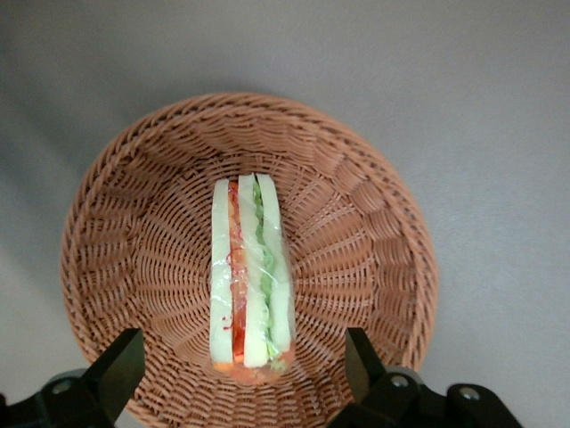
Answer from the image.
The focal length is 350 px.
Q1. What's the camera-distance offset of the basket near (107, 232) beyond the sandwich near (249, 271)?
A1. 7.4 cm

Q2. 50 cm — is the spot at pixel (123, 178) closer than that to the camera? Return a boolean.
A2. true

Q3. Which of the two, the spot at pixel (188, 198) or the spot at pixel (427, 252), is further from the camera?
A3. the spot at pixel (188, 198)

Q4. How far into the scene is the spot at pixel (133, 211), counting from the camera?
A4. 29.8 cm

